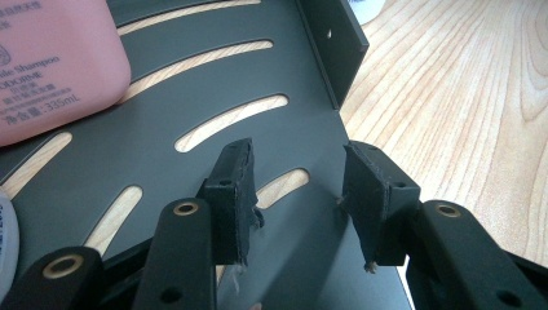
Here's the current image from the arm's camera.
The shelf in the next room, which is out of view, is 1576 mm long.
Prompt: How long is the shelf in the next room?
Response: 1576 mm

Prompt: How far does the camera sit from the point at (65, 158)? Give it in centimeters.
Response: 10.0 cm

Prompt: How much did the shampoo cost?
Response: I can't tell the shampoo's price from this photo.

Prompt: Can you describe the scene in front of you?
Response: My two black gripper fingers are open above a dark, slotted rack resting on a light surface with wood grain. A pink shampoo bottle is at the upper left, and parts of pale objects show at the left edge and the top right.

Prompt: Depth order question: does the point at (516, 57) come after the point at (207, 96) going away from the camera? Yes or no?
Response: yes

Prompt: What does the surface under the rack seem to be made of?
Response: It seems to be made of wood, or something with a wood-grain finish.

Prompt: The black tray at (160, 110) and the point at (193, 284): which of them is farther from the lens?
Response: the black tray at (160, 110)

